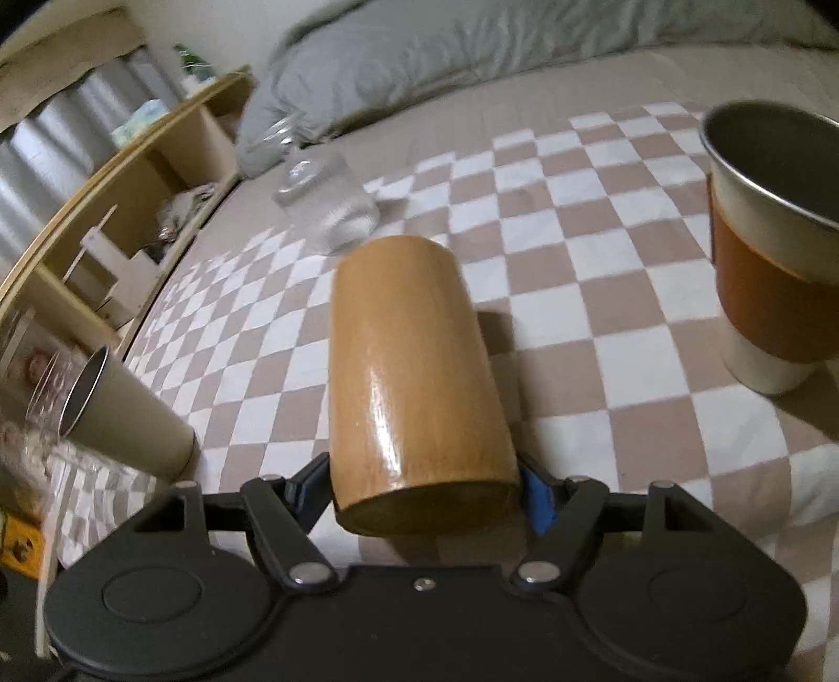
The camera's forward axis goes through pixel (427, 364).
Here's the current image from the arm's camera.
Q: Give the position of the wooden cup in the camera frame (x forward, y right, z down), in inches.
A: (4.7, -0.2, 0.2)
